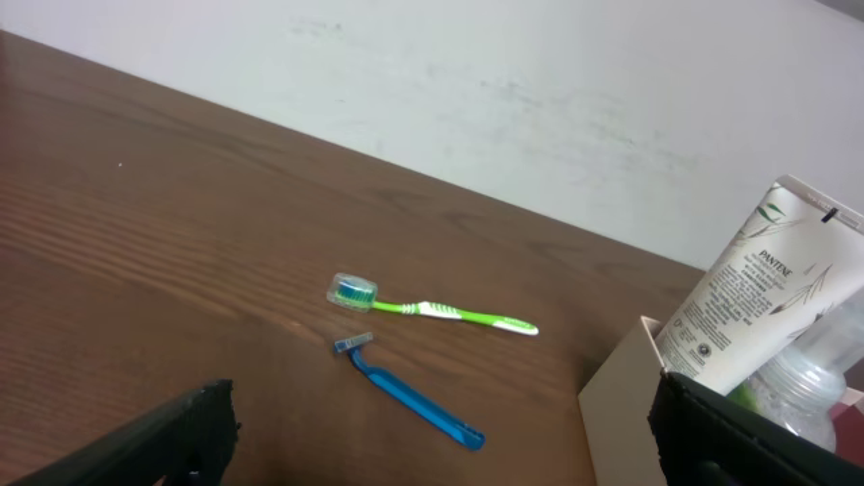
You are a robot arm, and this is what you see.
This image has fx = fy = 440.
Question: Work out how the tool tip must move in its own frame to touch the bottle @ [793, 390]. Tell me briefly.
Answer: It's 20.2 centimeters right, 10.9 centimeters down and 11.3 centimeters forward.

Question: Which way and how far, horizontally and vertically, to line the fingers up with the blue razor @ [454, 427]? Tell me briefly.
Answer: 1.2 centimeters right and 15.7 centimeters down should do it.

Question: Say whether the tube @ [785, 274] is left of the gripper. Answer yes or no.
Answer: no

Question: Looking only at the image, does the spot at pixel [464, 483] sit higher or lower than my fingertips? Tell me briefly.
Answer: In the image, the spot at pixel [464, 483] appears lower than the fingertips.

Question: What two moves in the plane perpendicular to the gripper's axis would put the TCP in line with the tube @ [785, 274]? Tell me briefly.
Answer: The gripper should go 18.6 centimeters right and 4.4 centimeters down.

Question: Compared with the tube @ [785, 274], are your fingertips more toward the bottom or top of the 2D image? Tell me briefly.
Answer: The fingertips are closer to the bottom edge than the tube @ [785, 274].

